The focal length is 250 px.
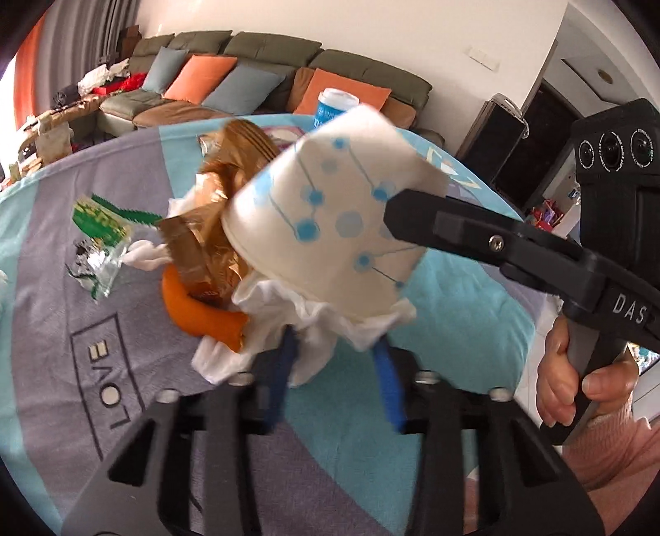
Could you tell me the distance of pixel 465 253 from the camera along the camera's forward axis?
0.07 metres

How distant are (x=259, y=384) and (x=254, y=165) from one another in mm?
86

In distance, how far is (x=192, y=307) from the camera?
102 millimetres

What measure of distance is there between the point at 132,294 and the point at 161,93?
1.94 m

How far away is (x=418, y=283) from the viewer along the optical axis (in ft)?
0.59

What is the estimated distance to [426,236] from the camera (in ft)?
0.26

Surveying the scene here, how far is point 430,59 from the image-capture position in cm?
98.5

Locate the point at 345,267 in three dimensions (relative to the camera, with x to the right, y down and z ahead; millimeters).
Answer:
(5, 1, 94)

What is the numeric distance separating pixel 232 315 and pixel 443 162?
47.2 cm

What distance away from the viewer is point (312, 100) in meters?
1.04

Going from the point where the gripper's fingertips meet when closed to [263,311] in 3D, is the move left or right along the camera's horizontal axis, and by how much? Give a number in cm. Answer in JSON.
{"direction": "left", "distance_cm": 2.9}

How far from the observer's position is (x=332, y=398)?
11.0 cm

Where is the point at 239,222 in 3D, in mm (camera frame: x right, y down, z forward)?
(-36, -16, 93)

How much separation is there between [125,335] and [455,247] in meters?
0.15

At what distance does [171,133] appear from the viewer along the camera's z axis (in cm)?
21.3

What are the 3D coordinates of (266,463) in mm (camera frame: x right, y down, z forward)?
(-28, 85, 80)

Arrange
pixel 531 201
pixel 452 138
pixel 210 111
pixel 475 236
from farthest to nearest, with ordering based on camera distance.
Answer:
1. pixel 531 201
2. pixel 452 138
3. pixel 210 111
4. pixel 475 236

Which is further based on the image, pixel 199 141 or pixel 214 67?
pixel 214 67

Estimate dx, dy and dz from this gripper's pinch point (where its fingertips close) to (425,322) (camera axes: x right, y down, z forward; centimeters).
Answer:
(6.2, 0.4, 2.9)

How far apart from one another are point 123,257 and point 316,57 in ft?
5.02

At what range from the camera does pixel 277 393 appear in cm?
7.3

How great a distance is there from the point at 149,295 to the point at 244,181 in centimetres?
8.2

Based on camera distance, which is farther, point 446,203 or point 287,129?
point 287,129

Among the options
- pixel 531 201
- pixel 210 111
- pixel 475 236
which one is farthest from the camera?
pixel 531 201

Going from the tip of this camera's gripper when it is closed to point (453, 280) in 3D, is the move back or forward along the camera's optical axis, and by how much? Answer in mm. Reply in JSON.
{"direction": "forward", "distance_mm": 67}

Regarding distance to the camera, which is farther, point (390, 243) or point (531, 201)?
point (531, 201)

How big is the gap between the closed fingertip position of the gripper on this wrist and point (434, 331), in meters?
0.07
